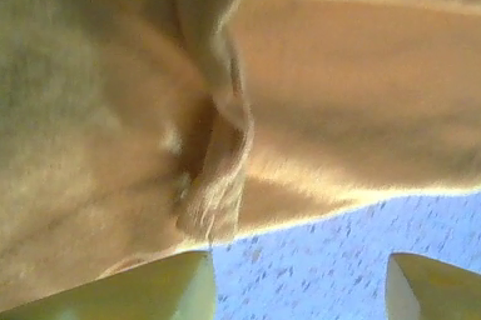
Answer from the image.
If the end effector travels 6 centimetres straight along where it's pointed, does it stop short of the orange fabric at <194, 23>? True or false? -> false
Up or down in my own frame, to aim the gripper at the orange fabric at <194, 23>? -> up
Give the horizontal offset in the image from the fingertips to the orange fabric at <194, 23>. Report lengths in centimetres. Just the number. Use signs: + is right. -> -2.3
